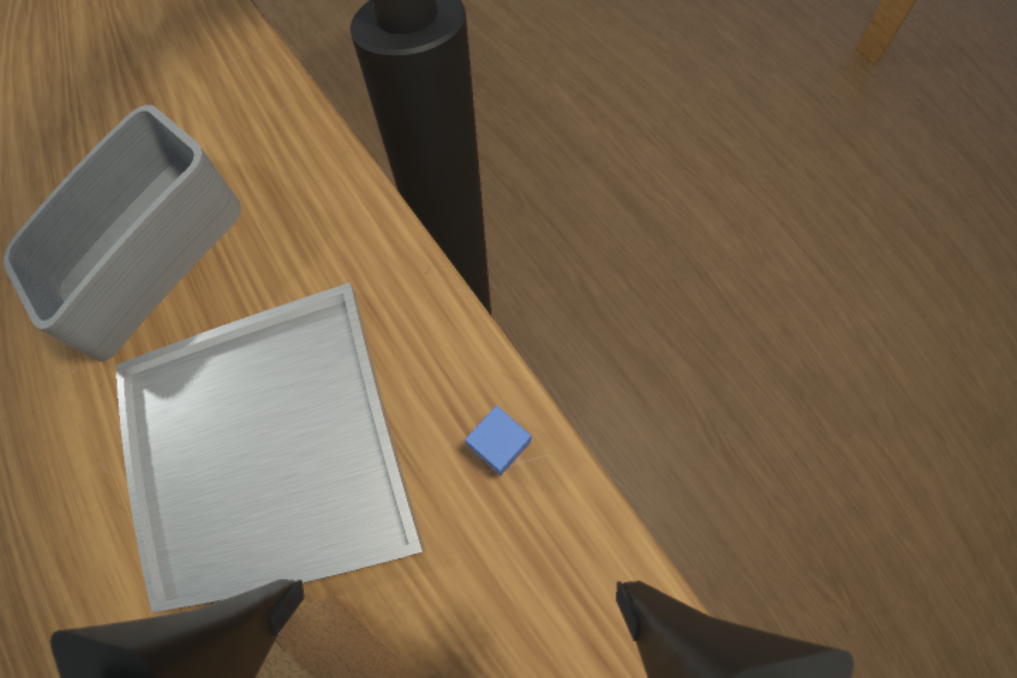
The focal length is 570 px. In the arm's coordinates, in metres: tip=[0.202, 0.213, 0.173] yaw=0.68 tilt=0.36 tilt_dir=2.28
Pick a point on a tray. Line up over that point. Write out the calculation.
Tray: pixel (262, 455)
Going straight down, the gripper lands at: (487, 562)
Offset right in the image ≈ -0.123 m
Offset up in the image ≈ 0.053 m
Image right, in the arm's axes = (cos(yaw), sin(yaw)) = (cos(0.68), sin(0.68)) = (0.778, 0.629)
Image up, in the arm's axes = (-sin(yaw), cos(yaw)) = (-0.629, 0.778)
Move = offset right * image right + offset up * image up = -0.123 * (0.778, 0.629) + 0.053 * (-0.629, 0.778) = (-0.129, -0.036) m
New position = tip + move = (0.202, 0.213) + (-0.129, -0.036) = (0.073, 0.177) m
Length of the move = sqrt((-0.129)^2 + (-0.036)^2) = 0.134 m
Lined up before moving (within 0.02 m)? 0.134 >= 0.02, so no
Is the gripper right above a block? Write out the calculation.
Block: pixel (497, 439)
Going straight down, the gripper lands at: (487, 562)
Offset right in the image ≈ 0.006 m
Offset up in the image ≈ 0.060 m
Image right, in the arm's axes = (cos(yaw), sin(yaw)) = (cos(0.68), sin(0.68)) = (0.778, 0.629)
Image up, in the arm's axes = (-sin(yaw), cos(yaw)) = (-0.629, 0.778)
Move = offset right * image right + offset up * image up = 0.006 * (0.778, 0.629) + 0.060 * (-0.629, 0.778) = (-0.033, 0.050) m
New position = tip + move = (0.202, 0.213) + (-0.033, 0.050) = (0.169, 0.263) m
Length of the move = sqrt((-0.033)^2 + 0.050^2) = 0.060 m
Lined up (within 0.02 m)? 0.060 >= 0.02, so no
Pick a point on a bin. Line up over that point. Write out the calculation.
Bin: pixel (103, 218)
Going straight down, the gripper lands at: (487, 562)
Offset right in the image ≈ -0.275 m
Offset up in the image ≈ 0.215 m
Image right, in the arm's axes = (cos(yaw), sin(yaw)) = (cos(0.68), sin(0.68)) = (0.778, 0.629)
Image up, in the arm's axes = (-sin(yaw), cos(yaw)) = (-0.629, 0.778)
Move = offset right * image right + offset up * image up = -0.275 * (0.778, 0.629) + 0.215 * (-0.629, 0.778) = (-0.349, -0.006) m
New position = tip + move = (0.202, 0.213) + (-0.349, -0.006) = (-0.147, 0.207) m
Length of the move = sqrt((-0.349)^2 + (-0.006)^2) = 0.349 m
Lined up before moving (within 0.02 m)? 0.349 >= 0.02, so no
